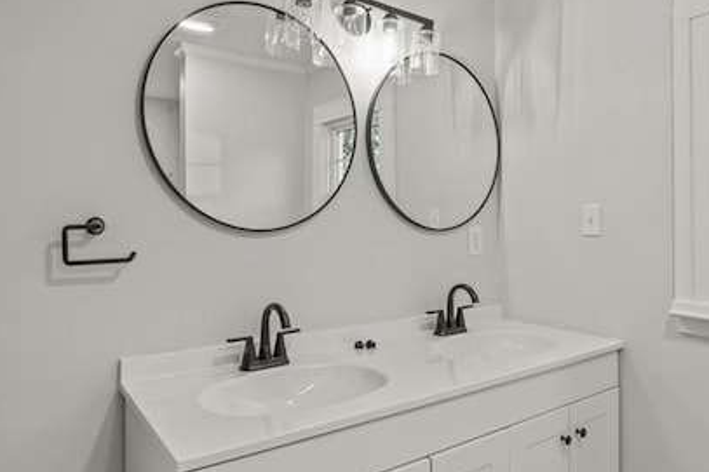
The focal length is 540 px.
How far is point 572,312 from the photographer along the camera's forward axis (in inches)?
83.8

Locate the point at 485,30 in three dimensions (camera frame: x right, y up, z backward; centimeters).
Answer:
(57, 90, -235)

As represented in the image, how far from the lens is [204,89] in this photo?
1633 mm

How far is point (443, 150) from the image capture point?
7.20ft

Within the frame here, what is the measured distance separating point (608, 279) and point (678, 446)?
1.92 feet

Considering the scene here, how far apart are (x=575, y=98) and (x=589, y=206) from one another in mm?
420

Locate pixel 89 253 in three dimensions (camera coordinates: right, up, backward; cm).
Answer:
(-71, -5, -146)

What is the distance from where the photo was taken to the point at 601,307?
203cm

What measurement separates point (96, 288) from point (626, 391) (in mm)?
1788

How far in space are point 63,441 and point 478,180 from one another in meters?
1.73

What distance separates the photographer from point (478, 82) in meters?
2.30

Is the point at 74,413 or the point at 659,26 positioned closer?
the point at 74,413

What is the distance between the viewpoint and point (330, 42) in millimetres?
1900

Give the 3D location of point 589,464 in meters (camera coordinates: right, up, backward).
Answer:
(0.79, -0.77, -1.86)

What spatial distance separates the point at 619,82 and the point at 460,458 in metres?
1.42

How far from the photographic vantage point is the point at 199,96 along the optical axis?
1.62 m

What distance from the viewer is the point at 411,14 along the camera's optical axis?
209cm

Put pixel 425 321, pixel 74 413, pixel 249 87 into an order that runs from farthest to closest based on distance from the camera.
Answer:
pixel 425 321
pixel 249 87
pixel 74 413

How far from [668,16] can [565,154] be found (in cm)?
57

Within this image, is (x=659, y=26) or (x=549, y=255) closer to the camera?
(x=659, y=26)

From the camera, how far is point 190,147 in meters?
1.61

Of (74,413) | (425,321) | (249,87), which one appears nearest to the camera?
(74,413)

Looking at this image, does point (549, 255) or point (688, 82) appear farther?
point (549, 255)
